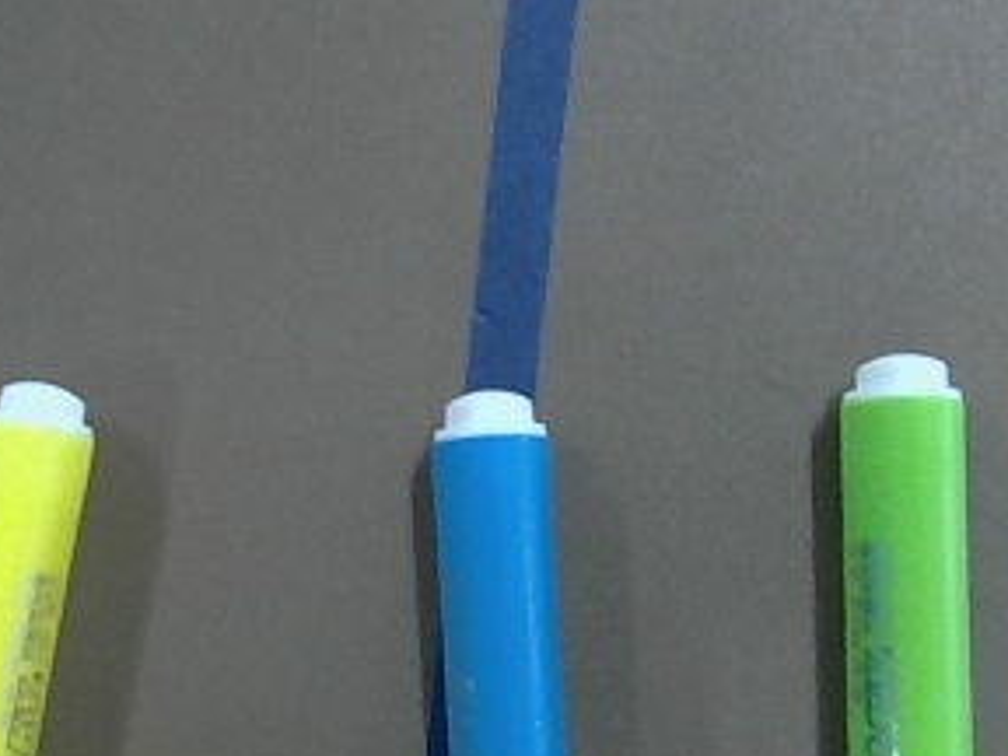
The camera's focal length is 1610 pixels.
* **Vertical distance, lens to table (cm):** 22.3
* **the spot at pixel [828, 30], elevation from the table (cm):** 0.0
